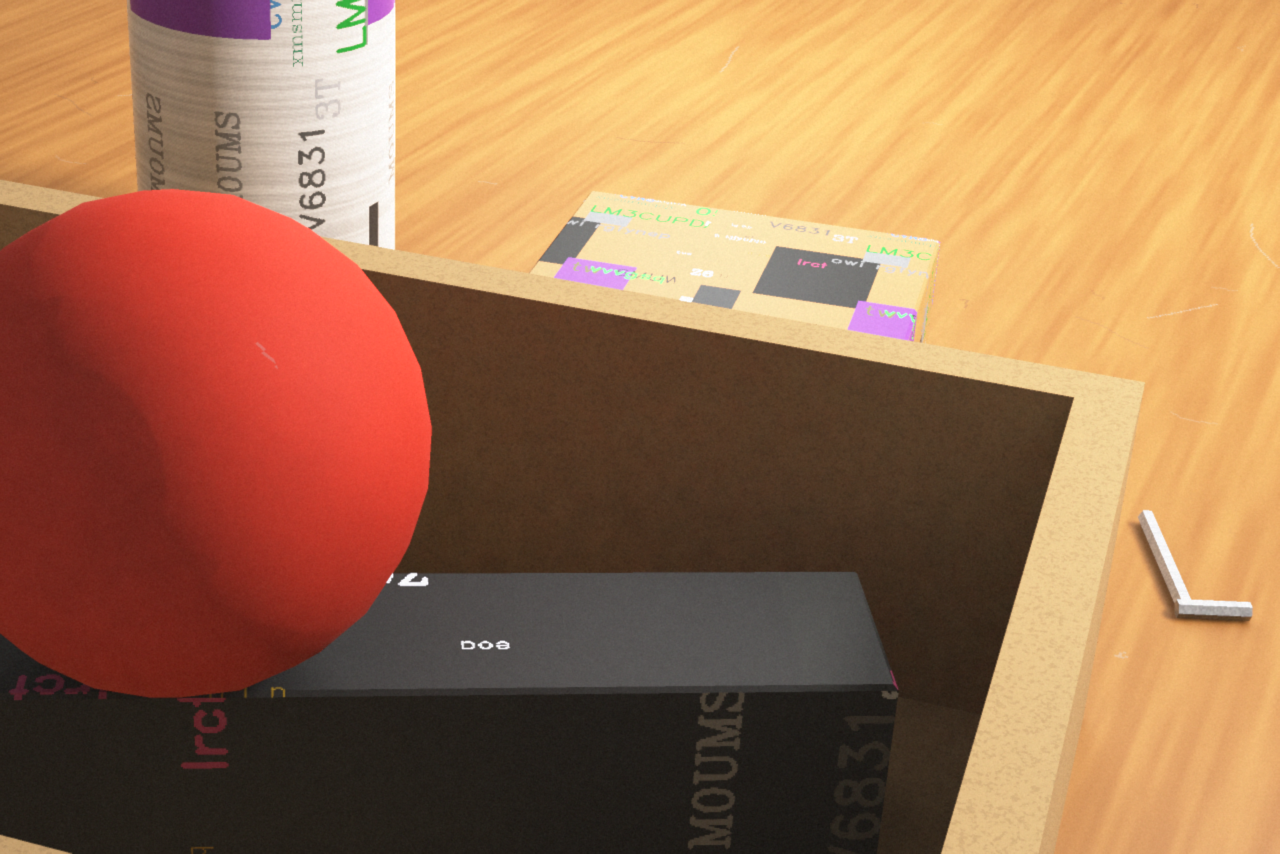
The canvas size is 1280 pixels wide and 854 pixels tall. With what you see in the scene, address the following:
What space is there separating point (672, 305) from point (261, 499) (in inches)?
5.34

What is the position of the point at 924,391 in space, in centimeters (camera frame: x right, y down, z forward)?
(5.3, -0.7, 39.4)

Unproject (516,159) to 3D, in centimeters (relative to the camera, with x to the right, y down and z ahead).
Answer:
(-4.0, -8.7, 68.9)

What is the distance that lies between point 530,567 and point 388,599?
0.078 metres

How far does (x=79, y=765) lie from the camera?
338 millimetres

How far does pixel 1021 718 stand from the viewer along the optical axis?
294 millimetres

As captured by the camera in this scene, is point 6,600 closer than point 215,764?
Yes

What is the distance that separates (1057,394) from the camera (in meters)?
0.386

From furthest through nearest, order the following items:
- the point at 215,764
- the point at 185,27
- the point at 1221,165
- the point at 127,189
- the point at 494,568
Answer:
the point at 1221,165
the point at 127,189
the point at 185,27
the point at 494,568
the point at 215,764

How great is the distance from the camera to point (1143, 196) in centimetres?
69.0

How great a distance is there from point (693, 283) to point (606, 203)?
2.01 inches

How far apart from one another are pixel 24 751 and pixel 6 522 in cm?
5.6

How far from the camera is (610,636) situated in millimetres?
355

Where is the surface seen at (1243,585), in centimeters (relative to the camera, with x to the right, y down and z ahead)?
(13.5, 3.5, 47.6)

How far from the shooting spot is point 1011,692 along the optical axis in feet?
0.984

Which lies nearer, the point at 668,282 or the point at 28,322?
the point at 28,322

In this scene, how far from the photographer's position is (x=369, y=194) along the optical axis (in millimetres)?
571

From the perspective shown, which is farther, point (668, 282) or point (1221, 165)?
point (1221, 165)

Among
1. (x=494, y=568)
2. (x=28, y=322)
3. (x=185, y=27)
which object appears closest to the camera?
(x=28, y=322)

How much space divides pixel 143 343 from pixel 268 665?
53 mm

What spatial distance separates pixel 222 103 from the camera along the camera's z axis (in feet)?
1.775

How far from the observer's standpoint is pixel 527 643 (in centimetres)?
35.2

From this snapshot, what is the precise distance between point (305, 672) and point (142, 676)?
3.9cm
